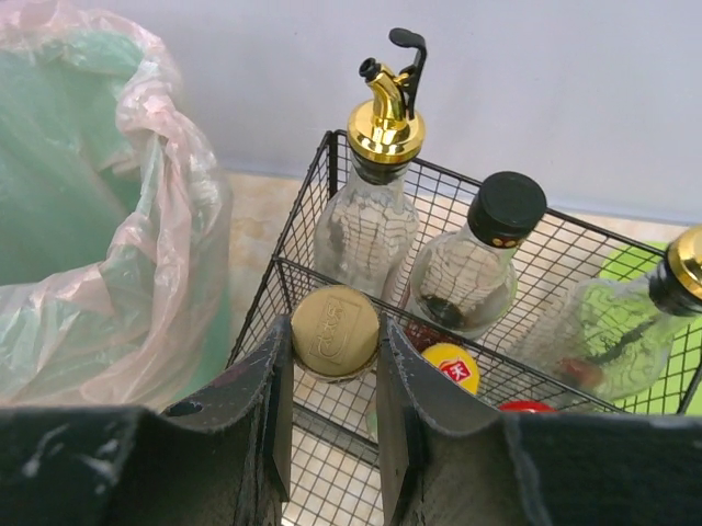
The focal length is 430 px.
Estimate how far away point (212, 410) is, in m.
0.07
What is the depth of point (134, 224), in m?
0.21
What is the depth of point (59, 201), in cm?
35.4
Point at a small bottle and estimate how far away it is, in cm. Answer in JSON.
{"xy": [603, 339], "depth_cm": 21.8}
